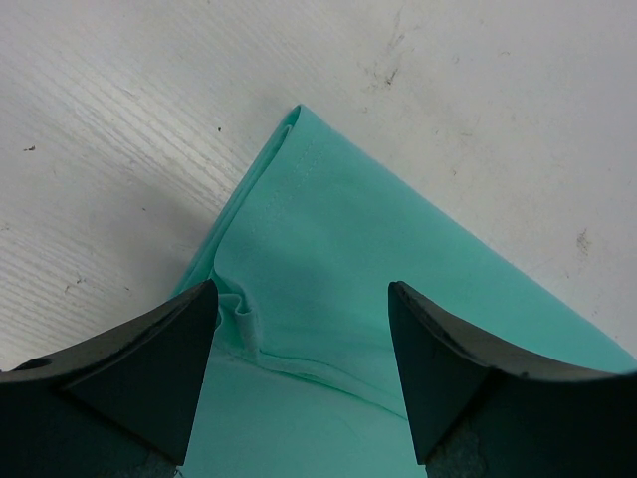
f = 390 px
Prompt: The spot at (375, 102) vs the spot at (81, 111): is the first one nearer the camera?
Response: no

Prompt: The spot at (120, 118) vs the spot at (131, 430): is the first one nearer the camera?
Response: no

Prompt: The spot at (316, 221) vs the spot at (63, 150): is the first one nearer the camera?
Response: no

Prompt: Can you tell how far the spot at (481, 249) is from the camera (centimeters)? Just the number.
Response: 24.3

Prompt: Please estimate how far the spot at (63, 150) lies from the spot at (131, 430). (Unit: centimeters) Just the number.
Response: 12.6

